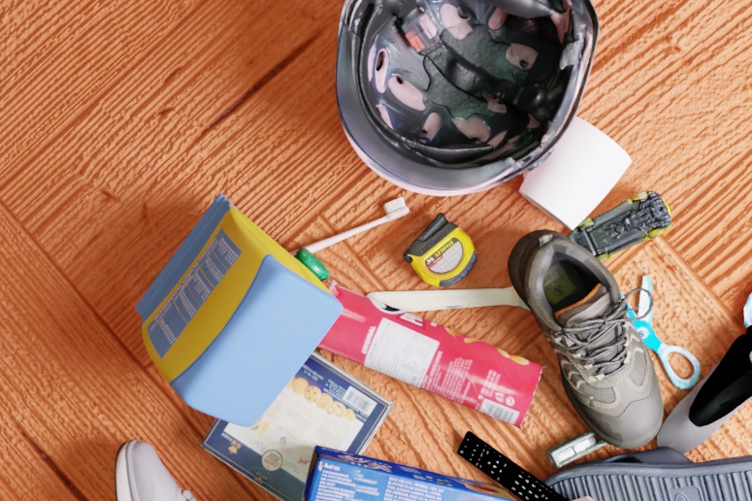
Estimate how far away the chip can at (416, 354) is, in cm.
89.9
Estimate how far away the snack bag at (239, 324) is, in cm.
86.8
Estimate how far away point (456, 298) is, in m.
0.921
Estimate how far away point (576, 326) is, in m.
0.789
